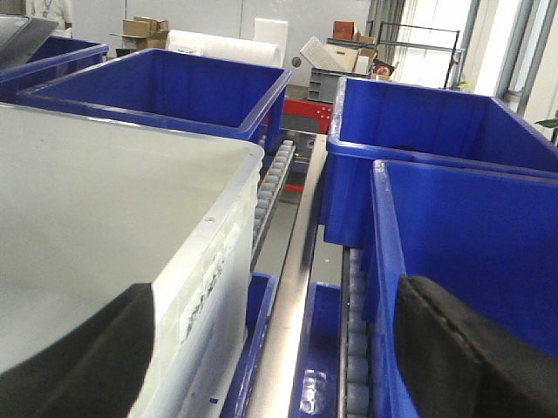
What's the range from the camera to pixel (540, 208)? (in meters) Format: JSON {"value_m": 0.553}
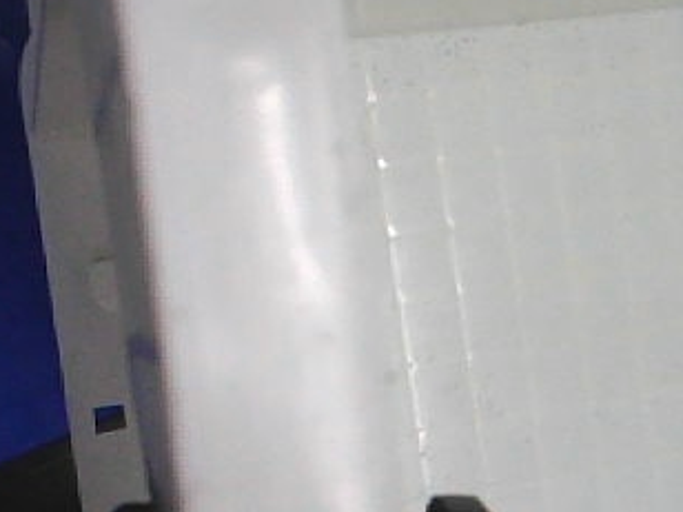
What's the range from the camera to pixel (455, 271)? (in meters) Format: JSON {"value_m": 0.309}
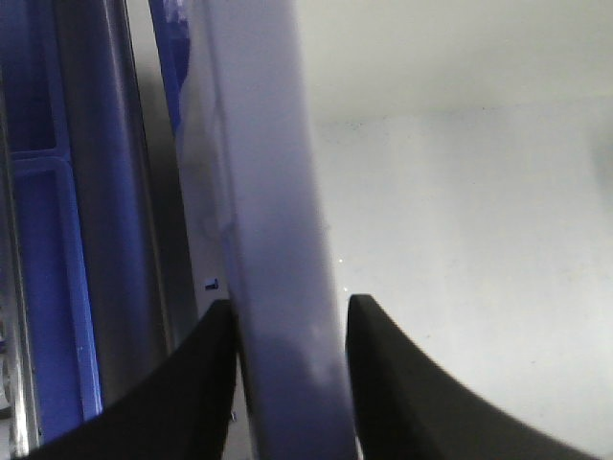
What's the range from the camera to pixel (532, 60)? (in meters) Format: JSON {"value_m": 0.265}
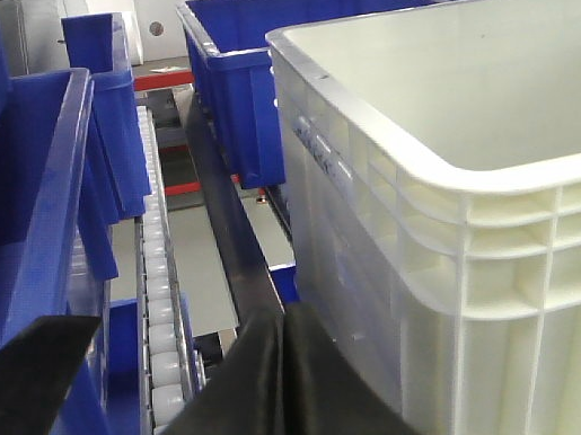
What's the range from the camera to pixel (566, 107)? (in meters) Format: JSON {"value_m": 0.477}
